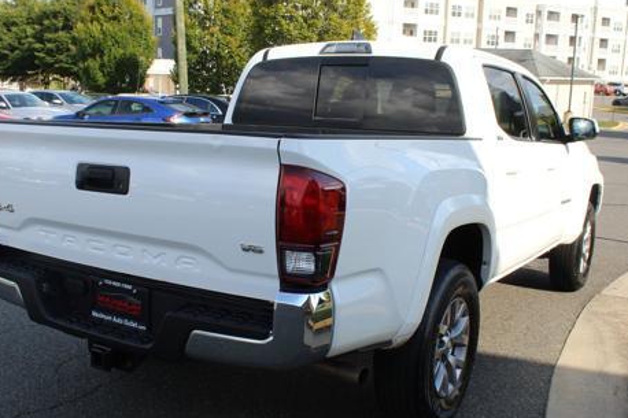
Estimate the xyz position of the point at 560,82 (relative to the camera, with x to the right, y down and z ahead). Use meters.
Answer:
(16.22, -8.33, 48.44)

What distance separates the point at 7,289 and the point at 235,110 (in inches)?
82.3

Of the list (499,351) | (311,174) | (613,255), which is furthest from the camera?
(613,255)

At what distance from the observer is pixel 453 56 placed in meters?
4.30

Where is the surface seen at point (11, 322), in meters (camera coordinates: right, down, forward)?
(-2.22, 0.83, 5.13)

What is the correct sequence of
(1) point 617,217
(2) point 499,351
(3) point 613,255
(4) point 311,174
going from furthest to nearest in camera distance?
(1) point 617,217 → (3) point 613,255 → (2) point 499,351 → (4) point 311,174

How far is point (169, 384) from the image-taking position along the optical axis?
423 centimetres

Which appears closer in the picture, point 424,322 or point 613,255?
point 424,322

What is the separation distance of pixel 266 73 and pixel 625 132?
3678 cm

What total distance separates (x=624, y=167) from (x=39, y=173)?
17.8 meters

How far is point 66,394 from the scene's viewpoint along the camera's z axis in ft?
13.2

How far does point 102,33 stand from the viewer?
4056 cm

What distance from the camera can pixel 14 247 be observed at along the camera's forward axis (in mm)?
3623

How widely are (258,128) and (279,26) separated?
33168 mm

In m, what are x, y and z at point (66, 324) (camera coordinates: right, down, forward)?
(-1.18, 0.55, 3.35)

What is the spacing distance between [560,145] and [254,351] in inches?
139

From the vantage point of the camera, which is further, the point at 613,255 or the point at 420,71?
the point at 613,255

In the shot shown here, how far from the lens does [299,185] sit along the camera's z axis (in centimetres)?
271

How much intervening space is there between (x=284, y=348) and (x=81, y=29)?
139 feet

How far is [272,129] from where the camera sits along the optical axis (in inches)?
181

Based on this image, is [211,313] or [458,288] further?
[458,288]

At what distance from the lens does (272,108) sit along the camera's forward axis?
4.86m

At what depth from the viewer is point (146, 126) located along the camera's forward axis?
3.32m
